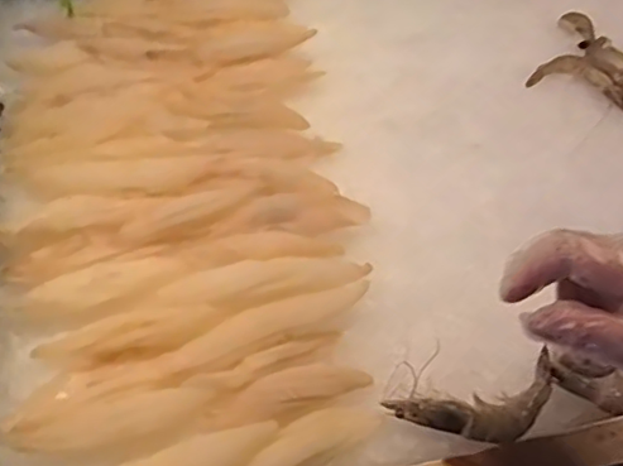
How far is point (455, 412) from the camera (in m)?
0.466
